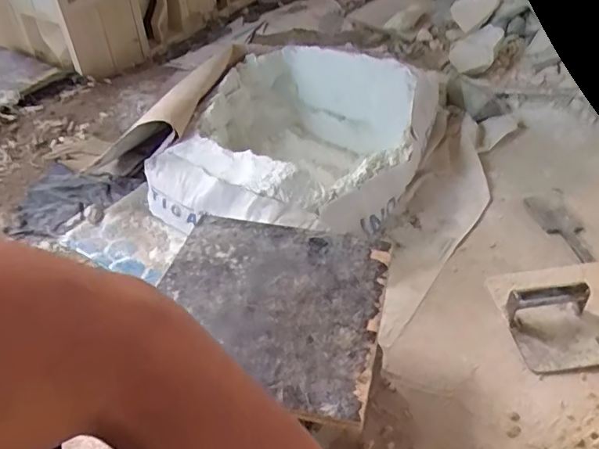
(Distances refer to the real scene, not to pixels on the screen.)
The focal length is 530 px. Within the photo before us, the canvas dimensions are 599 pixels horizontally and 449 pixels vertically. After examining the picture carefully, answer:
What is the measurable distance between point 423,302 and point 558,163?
0.47 m

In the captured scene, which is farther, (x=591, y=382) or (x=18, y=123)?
(x=18, y=123)

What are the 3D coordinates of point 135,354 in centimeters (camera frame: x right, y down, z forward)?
(-6.4, 5.1, 20.9)

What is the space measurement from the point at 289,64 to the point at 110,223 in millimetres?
533

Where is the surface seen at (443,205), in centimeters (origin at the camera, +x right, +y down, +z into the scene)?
(25.2, -3.4, 93.0)

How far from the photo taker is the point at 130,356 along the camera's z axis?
0.21m

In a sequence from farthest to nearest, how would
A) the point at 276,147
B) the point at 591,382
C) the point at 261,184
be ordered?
the point at 276,147
the point at 261,184
the point at 591,382

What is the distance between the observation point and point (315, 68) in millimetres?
1170

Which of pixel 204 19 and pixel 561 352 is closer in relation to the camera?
pixel 561 352

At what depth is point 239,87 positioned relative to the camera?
3.407 ft

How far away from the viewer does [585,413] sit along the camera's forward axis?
0.63 m

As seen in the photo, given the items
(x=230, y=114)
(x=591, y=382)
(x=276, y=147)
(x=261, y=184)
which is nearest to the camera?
(x=591, y=382)

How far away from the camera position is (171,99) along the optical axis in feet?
3.24

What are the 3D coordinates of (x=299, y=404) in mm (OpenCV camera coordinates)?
(0, 160, 472)

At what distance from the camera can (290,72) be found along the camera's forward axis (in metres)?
1.18

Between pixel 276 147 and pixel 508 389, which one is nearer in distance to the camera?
pixel 508 389

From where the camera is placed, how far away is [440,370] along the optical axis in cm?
68.5

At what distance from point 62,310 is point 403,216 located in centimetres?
76.8

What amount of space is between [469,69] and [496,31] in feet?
0.35

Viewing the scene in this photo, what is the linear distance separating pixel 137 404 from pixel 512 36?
1389 millimetres

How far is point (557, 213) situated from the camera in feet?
2.93

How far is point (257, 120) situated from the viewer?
1.09 metres

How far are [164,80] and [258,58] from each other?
0.26m
